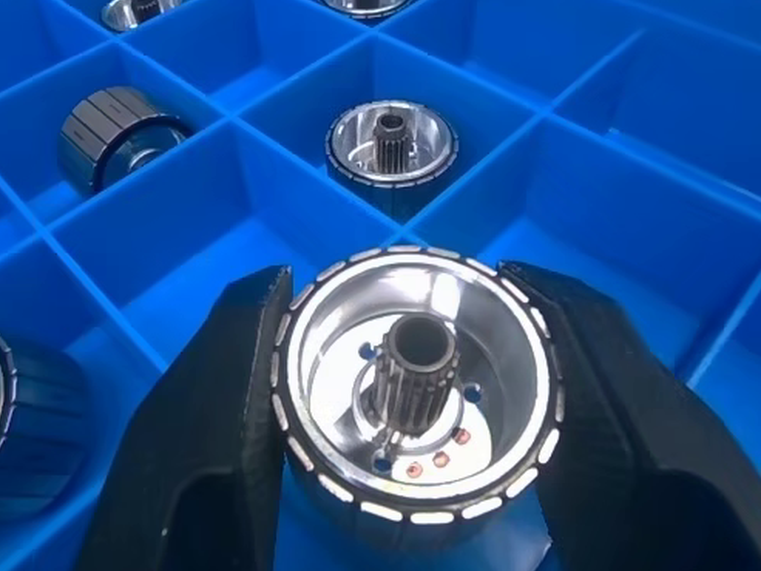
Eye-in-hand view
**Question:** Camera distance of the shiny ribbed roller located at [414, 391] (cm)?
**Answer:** Maybe 7.7 centimetres.

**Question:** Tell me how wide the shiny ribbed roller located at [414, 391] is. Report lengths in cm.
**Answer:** I'd say 3.6 centimetres.

